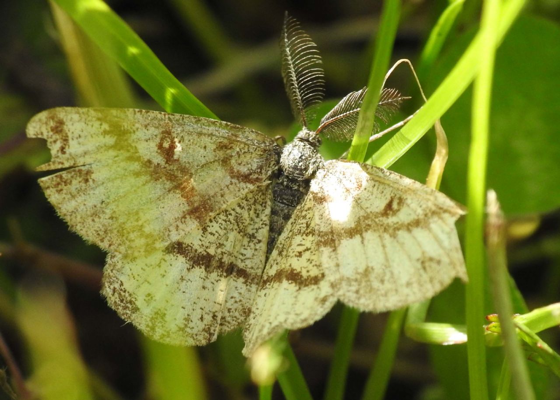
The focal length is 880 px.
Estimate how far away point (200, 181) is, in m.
0.069
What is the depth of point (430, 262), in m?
0.058
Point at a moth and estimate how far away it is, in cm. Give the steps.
Location: (245, 213)
Edges: (40, 183), (460, 250)
Span in the image = √((460 − 40)² + (250 − 183)²) = 425 px
True span ≈ 3.2 cm
Distance = focal length × true span / span in the image = 880 × 3.2 / 425 = 6.6 cm
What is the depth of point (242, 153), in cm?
7.0
